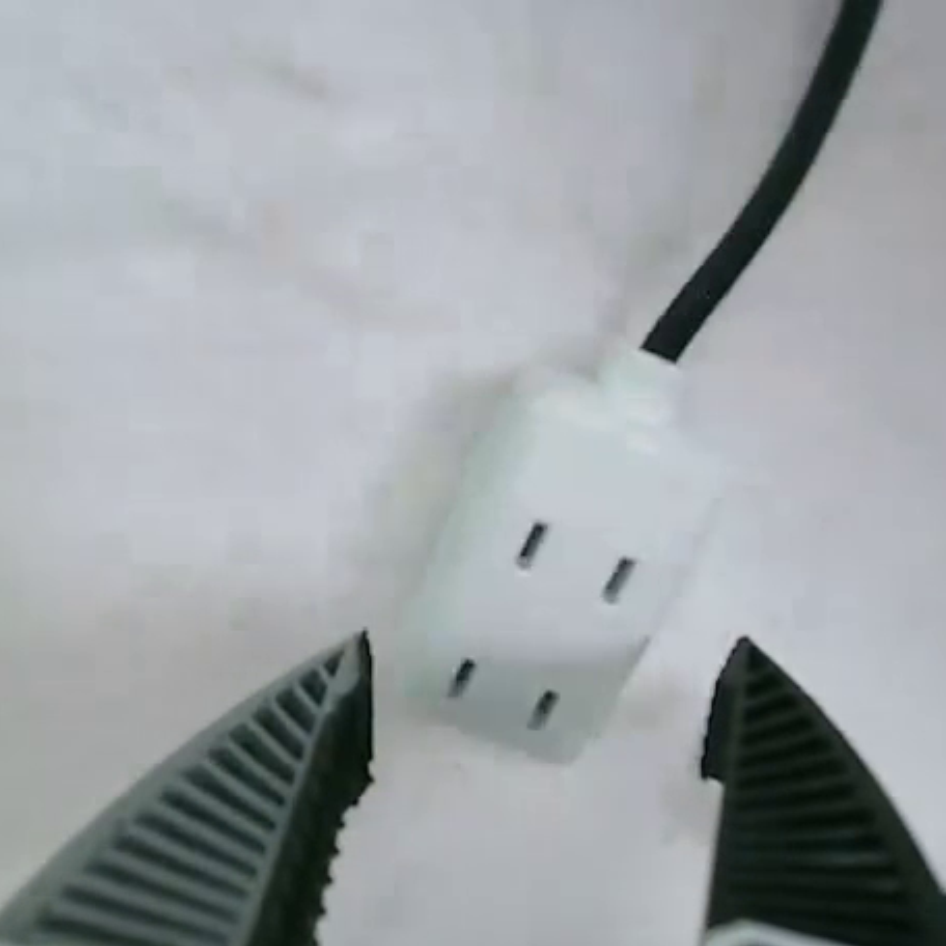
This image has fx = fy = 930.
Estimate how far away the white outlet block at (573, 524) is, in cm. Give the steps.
Actual size ≈ 5.7 cm
Edges: (482, 734), (649, 354)
Size in the image = √((649 − 482)² + (734 − 354)²) = 415 px
Depth = focal length × actual size / size in the image = 930 × 5.7 / 415 = 12.8 cm
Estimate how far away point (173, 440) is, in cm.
13.6
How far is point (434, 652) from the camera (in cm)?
12.8
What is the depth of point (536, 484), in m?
0.117
